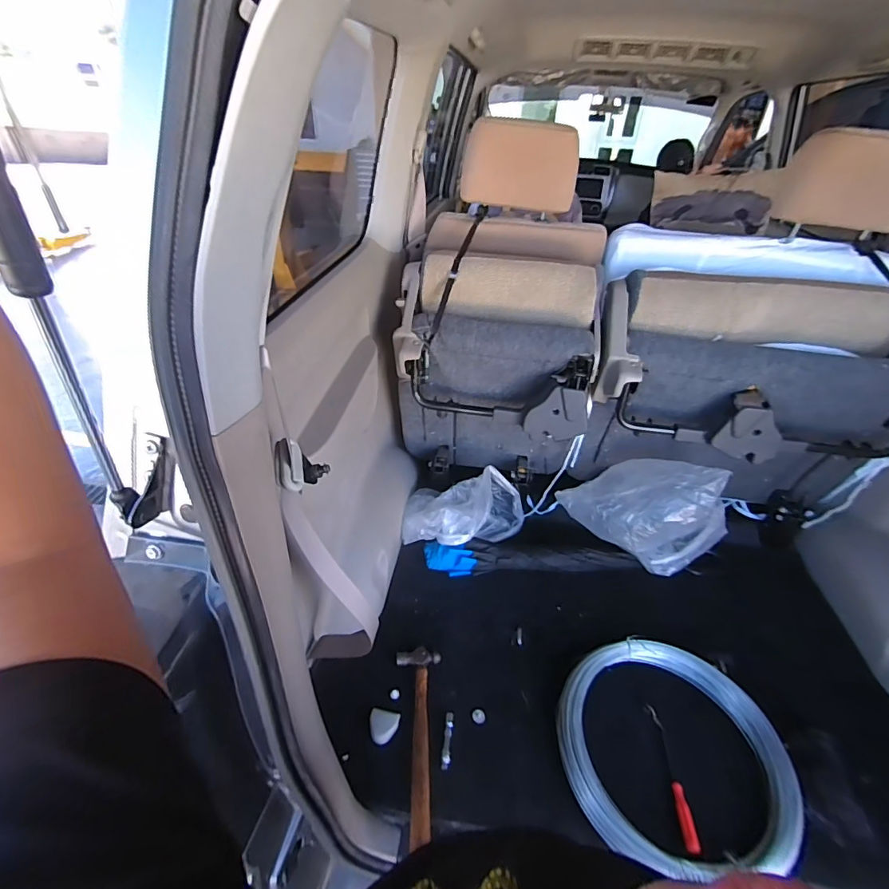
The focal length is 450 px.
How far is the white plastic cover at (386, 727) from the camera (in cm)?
87.3
